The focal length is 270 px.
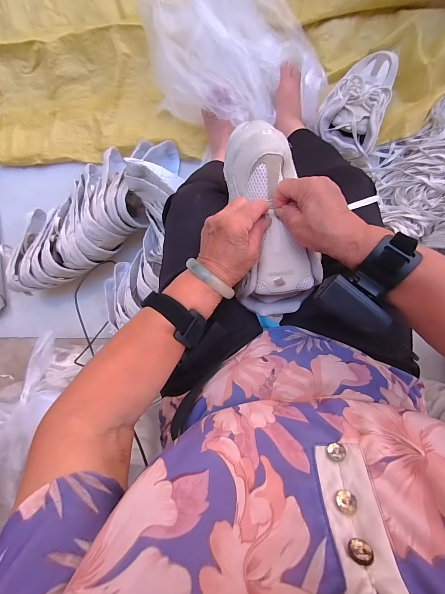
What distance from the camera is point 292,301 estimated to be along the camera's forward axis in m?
0.39

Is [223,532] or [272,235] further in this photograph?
[272,235]

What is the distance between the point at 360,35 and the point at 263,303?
698 mm

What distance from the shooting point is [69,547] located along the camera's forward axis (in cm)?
15.8

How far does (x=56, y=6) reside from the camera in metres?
0.71

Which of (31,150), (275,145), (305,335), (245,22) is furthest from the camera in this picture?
(31,150)

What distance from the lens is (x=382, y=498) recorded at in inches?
6.66

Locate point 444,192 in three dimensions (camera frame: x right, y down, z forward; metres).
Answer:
(0.517, -0.244, 0.632)

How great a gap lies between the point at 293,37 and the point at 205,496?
85.6 cm

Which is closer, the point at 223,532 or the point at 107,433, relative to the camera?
the point at 223,532

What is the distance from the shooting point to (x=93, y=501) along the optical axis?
18.2cm

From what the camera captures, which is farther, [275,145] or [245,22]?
[245,22]

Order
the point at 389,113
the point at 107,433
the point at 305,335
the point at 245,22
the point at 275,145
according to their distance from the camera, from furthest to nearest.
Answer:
1. the point at 389,113
2. the point at 245,22
3. the point at 305,335
4. the point at 275,145
5. the point at 107,433

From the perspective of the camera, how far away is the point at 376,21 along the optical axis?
623 mm

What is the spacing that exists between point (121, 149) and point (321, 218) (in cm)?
65.5

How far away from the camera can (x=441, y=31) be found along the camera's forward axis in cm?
57.5

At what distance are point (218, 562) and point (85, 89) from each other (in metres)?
0.96

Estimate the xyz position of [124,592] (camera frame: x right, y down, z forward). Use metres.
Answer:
(-0.050, 0.151, 0.139)

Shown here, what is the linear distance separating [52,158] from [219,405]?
0.81 m

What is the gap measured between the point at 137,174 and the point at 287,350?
0.47m

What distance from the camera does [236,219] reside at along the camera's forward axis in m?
0.28

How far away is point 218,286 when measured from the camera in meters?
0.29

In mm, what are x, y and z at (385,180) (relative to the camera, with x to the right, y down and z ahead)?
(397, -284, 660)
